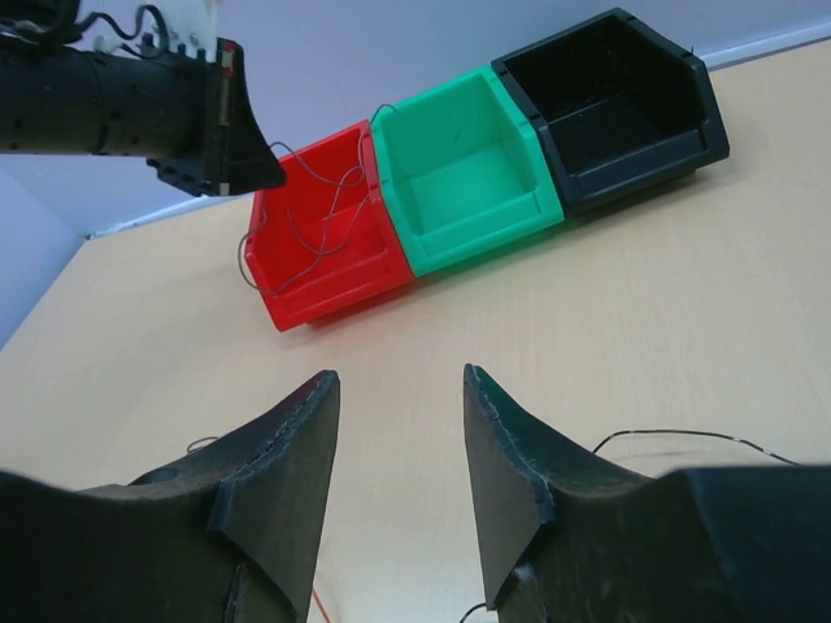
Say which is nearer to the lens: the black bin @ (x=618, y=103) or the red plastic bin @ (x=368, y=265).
red plastic bin
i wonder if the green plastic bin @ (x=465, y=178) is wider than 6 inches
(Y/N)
N
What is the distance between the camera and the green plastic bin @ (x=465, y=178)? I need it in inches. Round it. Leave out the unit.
20
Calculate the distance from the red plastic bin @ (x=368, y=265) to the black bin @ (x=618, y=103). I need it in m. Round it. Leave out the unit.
0.30
